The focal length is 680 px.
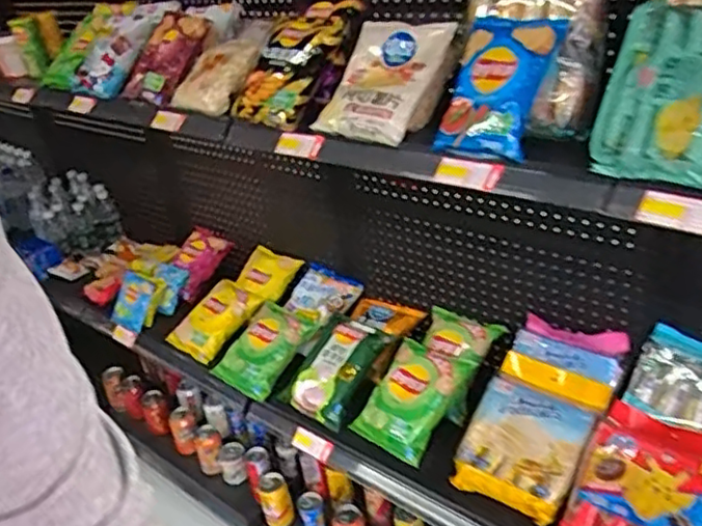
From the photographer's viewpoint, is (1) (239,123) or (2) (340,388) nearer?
(1) (239,123)

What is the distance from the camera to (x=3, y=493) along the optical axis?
0.315m

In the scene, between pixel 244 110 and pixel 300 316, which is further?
pixel 300 316

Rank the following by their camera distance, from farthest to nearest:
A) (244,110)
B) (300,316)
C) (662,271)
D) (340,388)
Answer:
(300,316) → (340,388) → (244,110) → (662,271)

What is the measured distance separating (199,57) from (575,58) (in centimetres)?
73.3

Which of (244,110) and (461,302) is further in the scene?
(461,302)

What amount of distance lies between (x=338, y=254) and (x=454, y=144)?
0.668 metres

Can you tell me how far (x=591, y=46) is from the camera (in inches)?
34.27

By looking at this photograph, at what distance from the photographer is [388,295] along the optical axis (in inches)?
58.48

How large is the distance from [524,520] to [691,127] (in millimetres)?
634

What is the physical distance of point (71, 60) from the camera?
1.546 meters

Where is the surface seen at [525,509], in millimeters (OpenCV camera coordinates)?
(269, 380, 1047)

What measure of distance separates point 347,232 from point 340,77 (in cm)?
44.1

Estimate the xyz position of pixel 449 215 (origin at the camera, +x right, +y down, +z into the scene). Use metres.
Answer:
(0.184, -0.089, 1.276)

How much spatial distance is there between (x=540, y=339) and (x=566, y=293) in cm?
9.3

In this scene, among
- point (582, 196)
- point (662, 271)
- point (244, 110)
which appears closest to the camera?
point (582, 196)

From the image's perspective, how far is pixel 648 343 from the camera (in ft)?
3.616

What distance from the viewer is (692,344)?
1.063m

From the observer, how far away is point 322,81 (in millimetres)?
1143

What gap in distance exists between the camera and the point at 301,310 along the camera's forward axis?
4.920 feet

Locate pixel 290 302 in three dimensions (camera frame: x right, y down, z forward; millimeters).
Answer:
(-137, 89, 1533)

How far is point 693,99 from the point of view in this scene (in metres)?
0.719

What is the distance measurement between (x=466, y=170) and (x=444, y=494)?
0.560 meters
